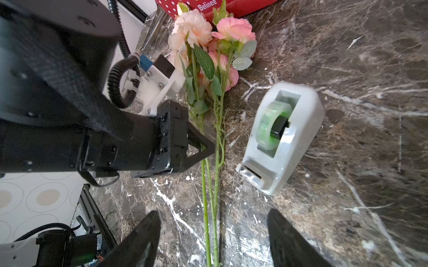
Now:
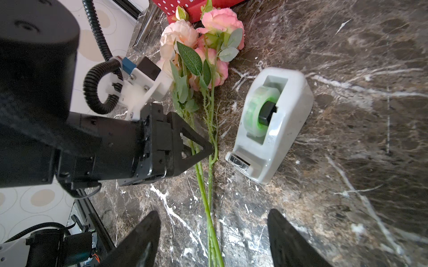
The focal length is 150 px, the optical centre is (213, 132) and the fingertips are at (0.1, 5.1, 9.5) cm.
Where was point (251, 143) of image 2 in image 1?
[262, 156]
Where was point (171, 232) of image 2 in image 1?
[178, 238]
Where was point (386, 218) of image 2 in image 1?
[397, 237]
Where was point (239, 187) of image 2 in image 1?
[247, 197]
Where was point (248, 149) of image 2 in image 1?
[259, 161]
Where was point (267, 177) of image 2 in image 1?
[277, 189]
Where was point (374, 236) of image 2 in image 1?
[385, 254]
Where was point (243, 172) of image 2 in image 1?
[253, 183]
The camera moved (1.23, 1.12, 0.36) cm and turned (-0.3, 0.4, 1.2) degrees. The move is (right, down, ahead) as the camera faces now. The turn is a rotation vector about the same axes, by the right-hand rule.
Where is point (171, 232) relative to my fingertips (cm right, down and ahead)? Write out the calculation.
Same point in image 1: (178, 238)
Lens distortion: small
With the camera's turn undone = (178, 238) rotated by (0.3, -0.4, -1.2) degrees = (179, 238)
Disparity in x = 179 - 171 = 8 px, too small to triangulate
Estimated depth ≈ 26.0 cm
Right of the camera ≈ -7.2 cm
Down from the camera ≈ 16.2 cm
Offset = (right, down, depth) - fingertips = (-7.2, 16.2, 26.0) - (0.1, 5.1, 9.5) = (-7.3, 11.1, 16.5) cm
Between the fingers? no
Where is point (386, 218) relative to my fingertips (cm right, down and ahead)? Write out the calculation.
Same point in image 1: (397, 237)
Lens distortion: small, but non-square pixels can throw off triangulation
Estimated depth ≈ 12.2 cm
Right of the camera ≈ 14.2 cm
Down from the camera ≈ 6.6 cm
Offset = (right, down, depth) - fingertips = (14.2, 6.6, 12.2) - (0.1, 5.1, 9.5) = (14.1, 1.5, 2.7) cm
Between the fingers? no
